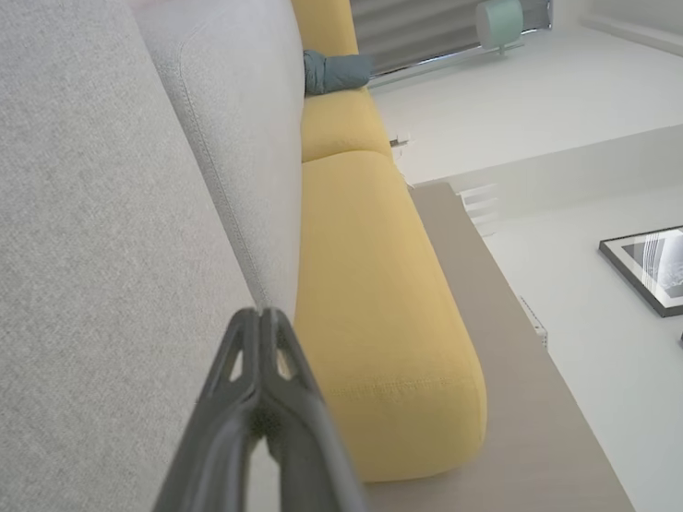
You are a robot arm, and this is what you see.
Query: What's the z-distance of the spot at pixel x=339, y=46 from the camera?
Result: 105.7 inches
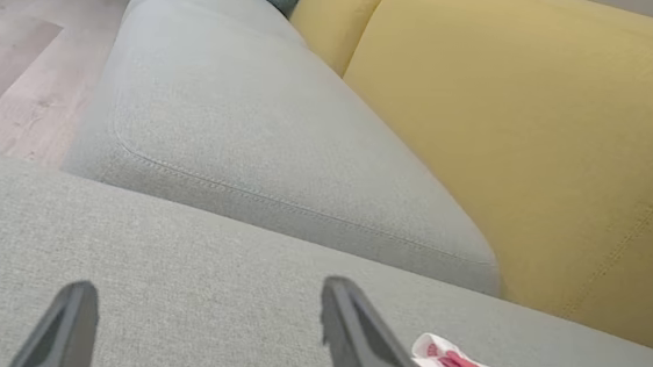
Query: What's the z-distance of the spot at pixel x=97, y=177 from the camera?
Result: 23.7 inches
